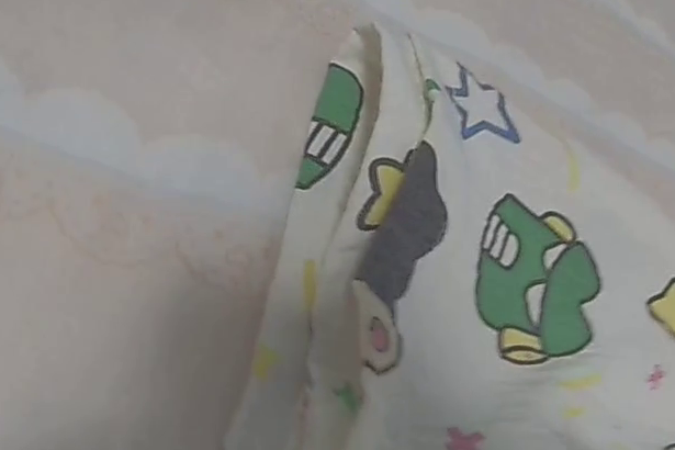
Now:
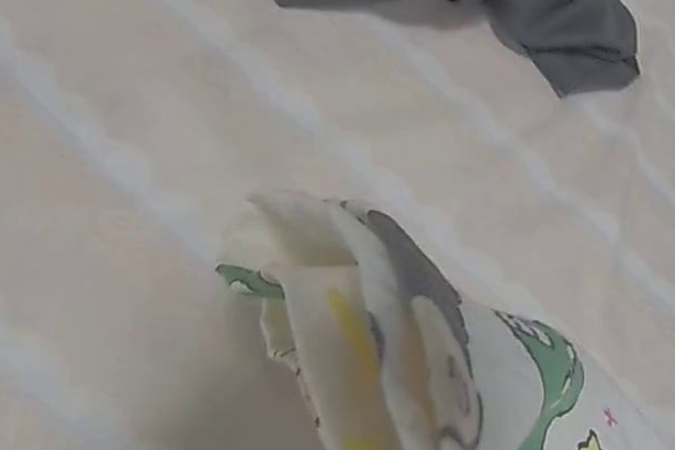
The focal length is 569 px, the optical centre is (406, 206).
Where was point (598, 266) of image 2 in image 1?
out of view
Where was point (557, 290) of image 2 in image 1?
out of view
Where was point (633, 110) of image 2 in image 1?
out of view
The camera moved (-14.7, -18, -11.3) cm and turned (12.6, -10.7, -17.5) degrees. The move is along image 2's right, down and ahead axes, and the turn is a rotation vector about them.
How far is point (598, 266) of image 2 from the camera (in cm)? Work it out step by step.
In image 1: out of view, so can't triangulate
Depth by eye ≈ 30.7 cm
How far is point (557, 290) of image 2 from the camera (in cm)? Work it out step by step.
In image 1: out of view, so can't triangulate
Depth by eye ≈ 28.6 cm
